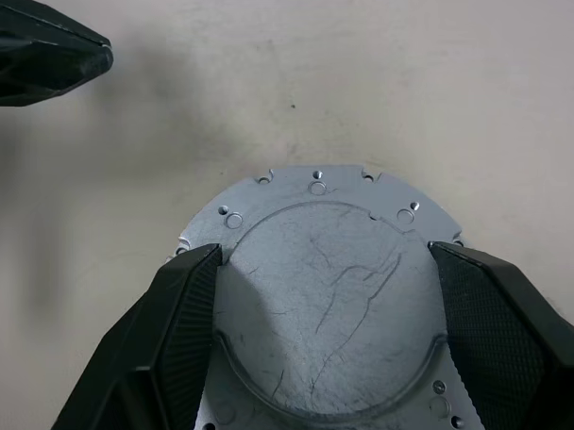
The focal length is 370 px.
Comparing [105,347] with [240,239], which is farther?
[240,239]

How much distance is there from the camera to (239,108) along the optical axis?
0.164 metres

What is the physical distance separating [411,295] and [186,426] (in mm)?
59

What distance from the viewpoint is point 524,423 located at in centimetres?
6.2

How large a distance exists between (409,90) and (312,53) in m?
0.049

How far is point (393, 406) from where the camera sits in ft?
0.277

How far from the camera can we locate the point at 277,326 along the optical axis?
90mm

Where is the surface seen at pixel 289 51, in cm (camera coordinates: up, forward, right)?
(7.8, 17.6, 0.1)

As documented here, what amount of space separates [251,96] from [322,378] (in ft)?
0.406

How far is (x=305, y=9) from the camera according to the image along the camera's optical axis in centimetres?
18.8

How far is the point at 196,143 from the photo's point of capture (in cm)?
15.6

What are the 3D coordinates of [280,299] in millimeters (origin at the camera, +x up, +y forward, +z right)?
(-21, 93, -1)

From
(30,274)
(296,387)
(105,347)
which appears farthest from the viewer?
(30,274)

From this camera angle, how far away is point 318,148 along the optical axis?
15.4 cm

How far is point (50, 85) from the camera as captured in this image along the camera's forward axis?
0.116m

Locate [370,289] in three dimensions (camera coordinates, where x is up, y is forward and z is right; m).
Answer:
(-0.019, 0.094, 0.021)

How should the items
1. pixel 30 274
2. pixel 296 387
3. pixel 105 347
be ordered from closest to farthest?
pixel 105 347, pixel 296 387, pixel 30 274

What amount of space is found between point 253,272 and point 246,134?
0.259ft

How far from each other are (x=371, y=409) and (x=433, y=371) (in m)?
0.018

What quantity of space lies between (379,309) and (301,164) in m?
0.076

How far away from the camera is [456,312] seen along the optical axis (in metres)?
0.083

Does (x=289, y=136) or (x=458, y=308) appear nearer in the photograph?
(x=458, y=308)

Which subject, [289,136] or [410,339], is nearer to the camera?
[410,339]
